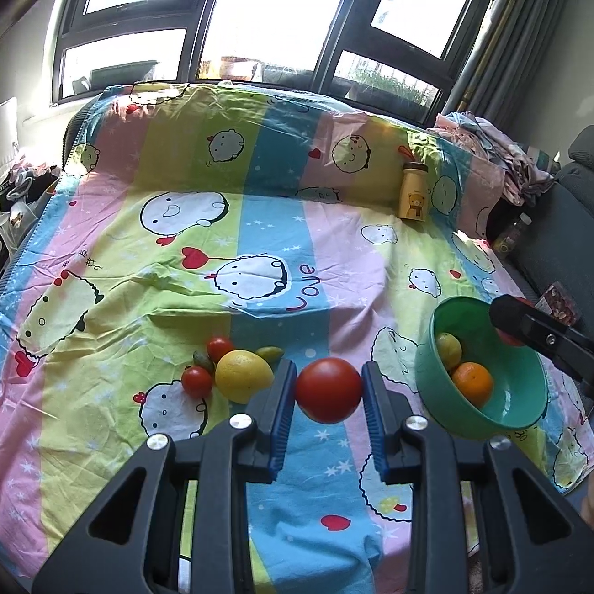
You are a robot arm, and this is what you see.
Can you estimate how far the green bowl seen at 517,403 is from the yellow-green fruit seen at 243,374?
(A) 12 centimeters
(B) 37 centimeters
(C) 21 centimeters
(B) 37 centimeters
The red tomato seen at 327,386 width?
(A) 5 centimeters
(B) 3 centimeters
(B) 3 centimeters
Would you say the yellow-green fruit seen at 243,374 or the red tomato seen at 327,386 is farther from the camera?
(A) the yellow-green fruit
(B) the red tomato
(A) the yellow-green fruit
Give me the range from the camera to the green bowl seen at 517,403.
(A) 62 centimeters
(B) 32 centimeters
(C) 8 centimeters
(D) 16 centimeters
(B) 32 centimeters
